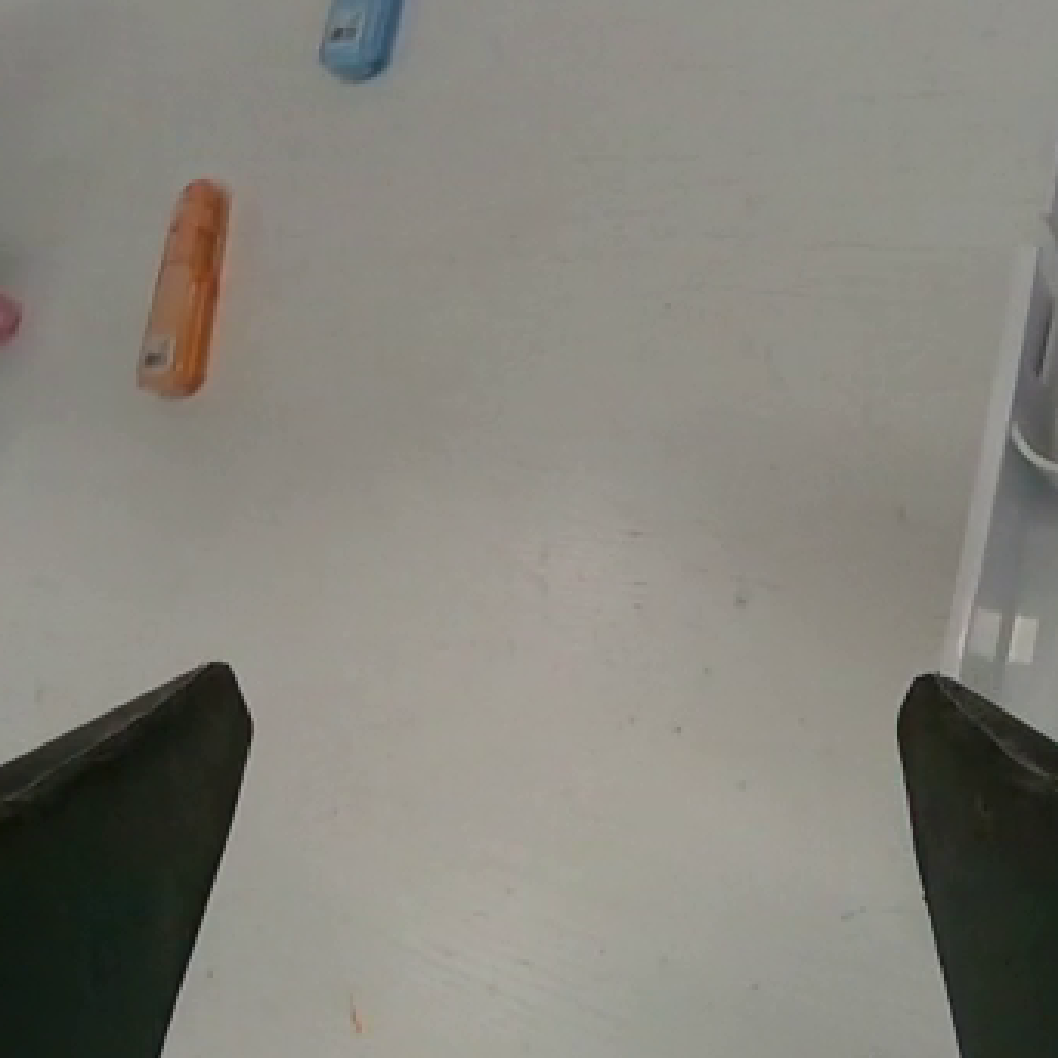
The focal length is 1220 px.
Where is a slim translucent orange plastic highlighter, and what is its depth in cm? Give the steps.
Location: (193, 258)
Opposite edges: (167, 394), (209, 181)
Apparent span = sqrt((209 - 167)^2 + (394 - 181)^2) = 217 px
True span ≈ 8.5 cm
Distance = focal length * true span / apparent span = 1220 * 8.5 / 217 = 47.8 cm
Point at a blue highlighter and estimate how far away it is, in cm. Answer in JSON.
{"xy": [363, 20], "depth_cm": 43.0}
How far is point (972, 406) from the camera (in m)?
0.303
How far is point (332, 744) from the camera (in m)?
0.388
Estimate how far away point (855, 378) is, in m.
0.321
